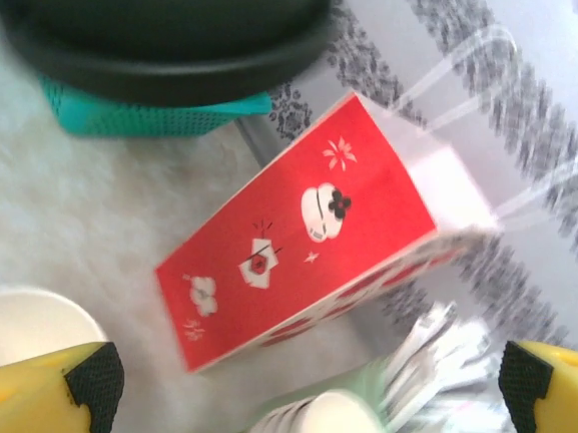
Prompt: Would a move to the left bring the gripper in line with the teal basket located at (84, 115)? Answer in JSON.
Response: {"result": true}

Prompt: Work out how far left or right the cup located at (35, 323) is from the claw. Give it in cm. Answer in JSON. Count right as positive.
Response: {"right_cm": -15.6}

